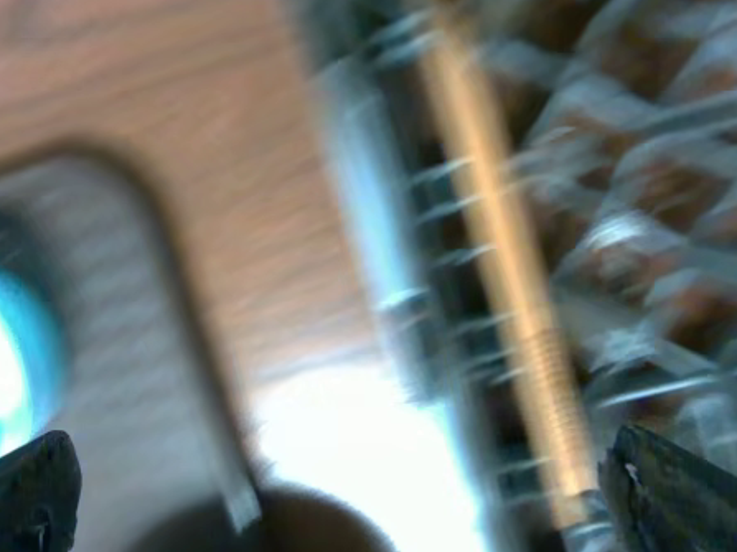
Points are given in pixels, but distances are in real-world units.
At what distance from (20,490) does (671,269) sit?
243 millimetres

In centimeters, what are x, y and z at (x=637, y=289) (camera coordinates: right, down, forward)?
(11.5, 0.6, 23.8)

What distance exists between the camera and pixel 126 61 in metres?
0.245

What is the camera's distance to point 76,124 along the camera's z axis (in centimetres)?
25.2

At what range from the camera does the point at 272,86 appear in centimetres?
24.1

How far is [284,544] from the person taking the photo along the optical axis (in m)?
0.276

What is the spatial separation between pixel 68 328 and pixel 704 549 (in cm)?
27.7

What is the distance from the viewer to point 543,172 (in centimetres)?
23.2

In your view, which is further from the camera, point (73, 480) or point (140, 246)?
point (140, 246)

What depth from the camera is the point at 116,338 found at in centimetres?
26.4

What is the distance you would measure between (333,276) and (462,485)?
11.8 cm

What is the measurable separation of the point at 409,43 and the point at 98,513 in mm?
285

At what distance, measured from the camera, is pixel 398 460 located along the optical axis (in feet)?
0.865

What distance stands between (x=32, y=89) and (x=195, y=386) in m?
0.167

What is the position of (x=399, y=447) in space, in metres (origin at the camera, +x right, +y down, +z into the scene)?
(0.015, 0.084, 0.263)

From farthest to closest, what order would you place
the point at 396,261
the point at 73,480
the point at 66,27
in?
the point at 66,27 > the point at 396,261 > the point at 73,480

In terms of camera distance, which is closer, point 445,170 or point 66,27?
point 445,170

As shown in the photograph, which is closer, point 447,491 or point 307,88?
point 307,88

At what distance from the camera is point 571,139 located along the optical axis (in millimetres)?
231

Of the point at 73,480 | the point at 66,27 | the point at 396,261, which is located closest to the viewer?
the point at 73,480

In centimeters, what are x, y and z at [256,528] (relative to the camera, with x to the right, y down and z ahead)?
(-5.9, 13.2, 27.4)

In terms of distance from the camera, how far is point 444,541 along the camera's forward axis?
268 millimetres

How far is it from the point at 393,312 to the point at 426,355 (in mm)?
18
